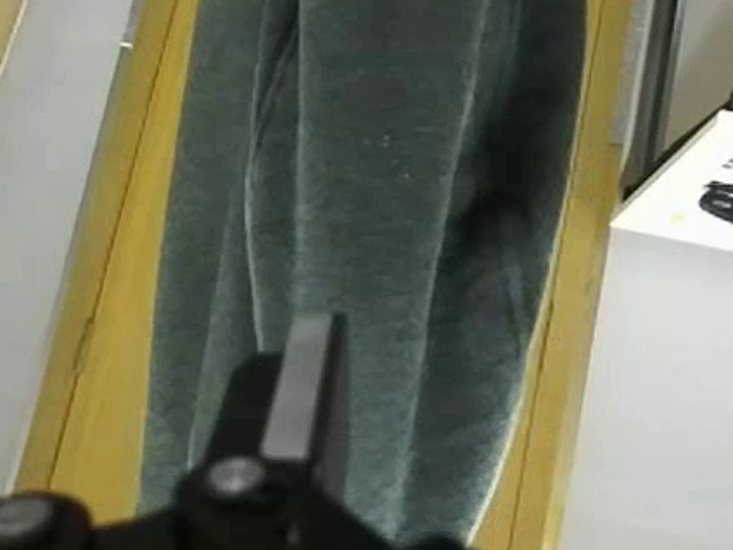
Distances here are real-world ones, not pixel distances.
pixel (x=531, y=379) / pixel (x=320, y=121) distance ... 227.3 centimetres
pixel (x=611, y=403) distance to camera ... 252.9 centimetres
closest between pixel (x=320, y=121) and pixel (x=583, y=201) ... pixel (x=320, y=121)
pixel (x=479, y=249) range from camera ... 26.4 centimetres
